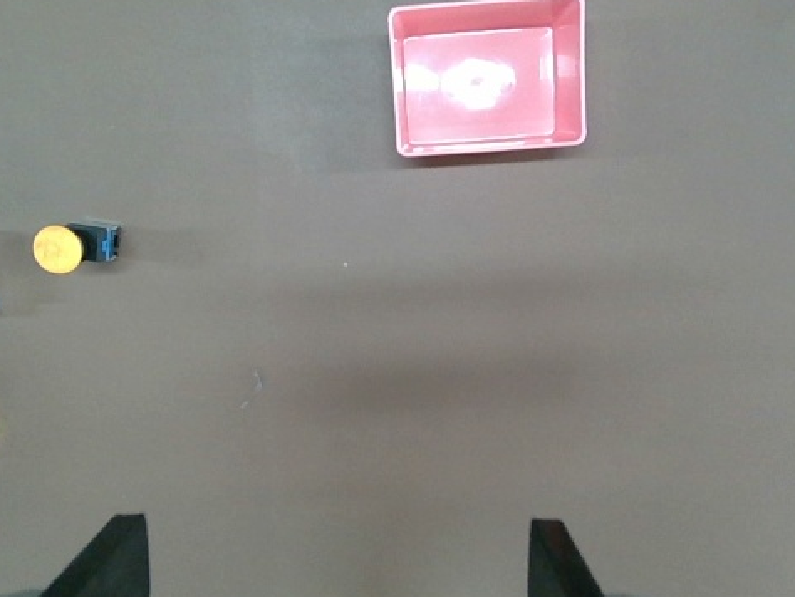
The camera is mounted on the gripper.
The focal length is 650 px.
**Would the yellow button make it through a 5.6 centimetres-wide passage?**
yes

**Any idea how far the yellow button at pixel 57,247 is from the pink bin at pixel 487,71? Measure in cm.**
~38.0 centimetres

